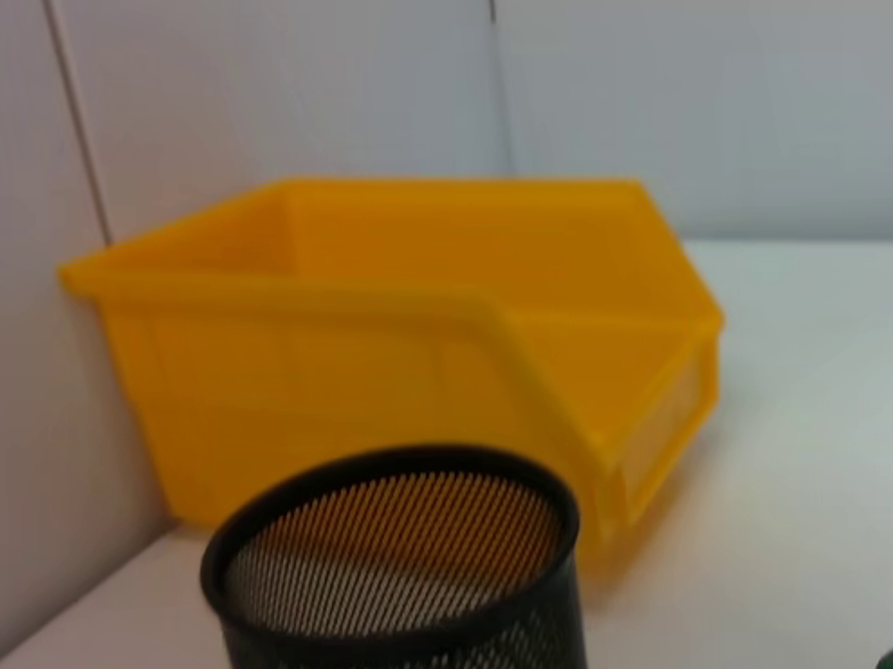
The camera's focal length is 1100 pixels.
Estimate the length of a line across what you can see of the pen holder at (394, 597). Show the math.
Actual size: about 7.4 cm
Edge pixels: (228, 648), (579, 619)
Size in pixels = sqrt((579 - 228)^2 + (648 - 619)^2) = 352 px
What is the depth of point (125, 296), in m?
0.412
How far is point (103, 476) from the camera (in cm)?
44.6
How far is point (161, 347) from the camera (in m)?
0.420
